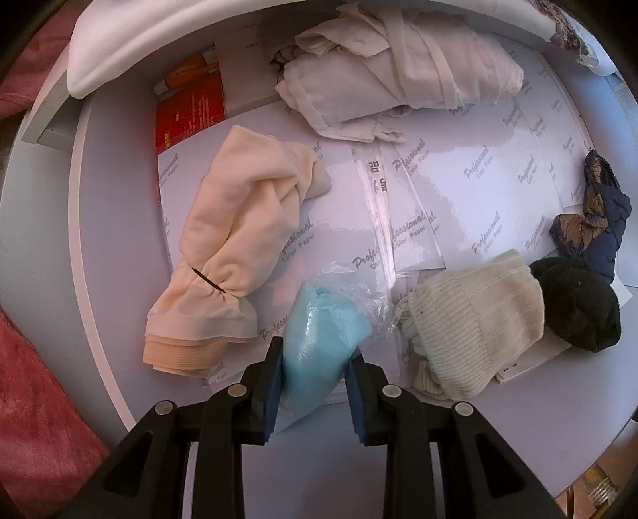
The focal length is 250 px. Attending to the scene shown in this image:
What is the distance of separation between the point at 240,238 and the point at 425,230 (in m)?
0.110

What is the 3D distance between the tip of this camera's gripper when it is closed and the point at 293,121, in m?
0.140

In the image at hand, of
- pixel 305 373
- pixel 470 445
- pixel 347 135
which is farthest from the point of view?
pixel 347 135

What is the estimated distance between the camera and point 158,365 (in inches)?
4.22

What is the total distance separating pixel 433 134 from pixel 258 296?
0.166 m

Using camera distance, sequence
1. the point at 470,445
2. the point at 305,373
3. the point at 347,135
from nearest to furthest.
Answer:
the point at 470,445
the point at 305,373
the point at 347,135

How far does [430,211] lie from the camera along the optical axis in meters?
0.141

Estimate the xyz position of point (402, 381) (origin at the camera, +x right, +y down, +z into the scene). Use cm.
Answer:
(5.9, 7.2, 14.5)

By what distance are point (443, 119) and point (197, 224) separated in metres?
0.180

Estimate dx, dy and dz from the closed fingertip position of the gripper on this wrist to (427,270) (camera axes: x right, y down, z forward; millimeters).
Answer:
(71, -37, 12)

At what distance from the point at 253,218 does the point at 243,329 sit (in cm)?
6.4

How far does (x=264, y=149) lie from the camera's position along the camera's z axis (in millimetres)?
109

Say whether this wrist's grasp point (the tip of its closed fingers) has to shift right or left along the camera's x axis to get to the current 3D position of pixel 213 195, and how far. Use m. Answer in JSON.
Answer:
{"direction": "left", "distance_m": 0.049}

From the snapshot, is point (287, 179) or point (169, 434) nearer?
point (169, 434)

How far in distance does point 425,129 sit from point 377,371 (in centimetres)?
15.8

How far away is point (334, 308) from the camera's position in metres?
0.101

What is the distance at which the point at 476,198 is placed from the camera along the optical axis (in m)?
0.137

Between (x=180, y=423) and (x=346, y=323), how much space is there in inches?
2.95

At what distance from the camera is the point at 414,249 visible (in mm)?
144

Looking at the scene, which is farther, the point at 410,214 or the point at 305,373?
the point at 410,214

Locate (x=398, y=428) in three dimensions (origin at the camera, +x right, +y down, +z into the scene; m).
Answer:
(0.024, 0.044, 0.056)

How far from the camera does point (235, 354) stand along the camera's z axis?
15.8 cm

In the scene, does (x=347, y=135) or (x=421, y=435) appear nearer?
(x=421, y=435)

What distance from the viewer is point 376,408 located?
0.069 metres

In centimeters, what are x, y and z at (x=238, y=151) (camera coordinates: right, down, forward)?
(-3.8, -6.0, 10.7)

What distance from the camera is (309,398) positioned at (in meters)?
0.101
